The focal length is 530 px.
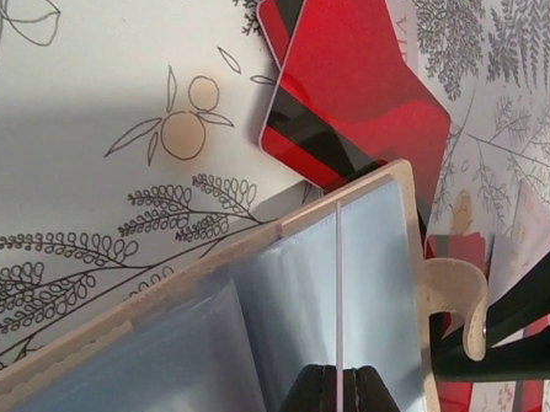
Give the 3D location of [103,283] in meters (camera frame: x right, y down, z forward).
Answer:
(-0.033, 0.015, 0.107)

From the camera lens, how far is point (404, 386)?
0.571 ft

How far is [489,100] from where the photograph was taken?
9.05 inches

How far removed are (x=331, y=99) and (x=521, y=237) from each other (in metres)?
0.17

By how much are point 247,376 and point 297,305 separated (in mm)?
21

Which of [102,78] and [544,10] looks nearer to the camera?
[102,78]

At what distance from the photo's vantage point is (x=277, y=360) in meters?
0.13

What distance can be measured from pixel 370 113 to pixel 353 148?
0.01 metres

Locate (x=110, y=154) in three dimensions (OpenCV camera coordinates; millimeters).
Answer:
(-32, -10, 107)

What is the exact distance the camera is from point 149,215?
4.46 inches

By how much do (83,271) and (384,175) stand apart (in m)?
0.09

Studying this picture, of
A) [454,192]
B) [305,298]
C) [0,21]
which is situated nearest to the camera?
[0,21]

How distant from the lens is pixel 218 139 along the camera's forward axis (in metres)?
0.12

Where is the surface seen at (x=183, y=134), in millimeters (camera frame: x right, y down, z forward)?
(-19, -16, 119)

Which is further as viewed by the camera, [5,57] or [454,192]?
[454,192]

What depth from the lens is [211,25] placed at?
122 mm

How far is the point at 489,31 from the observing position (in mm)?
228

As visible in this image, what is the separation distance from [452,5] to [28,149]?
16.9cm

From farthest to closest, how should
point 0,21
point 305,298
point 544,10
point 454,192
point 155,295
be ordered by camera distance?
point 544,10 → point 454,192 → point 305,298 → point 155,295 → point 0,21

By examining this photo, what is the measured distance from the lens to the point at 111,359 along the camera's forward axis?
104 mm

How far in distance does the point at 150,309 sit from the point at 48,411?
26 mm

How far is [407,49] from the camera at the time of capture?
177 mm

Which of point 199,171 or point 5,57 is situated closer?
point 5,57
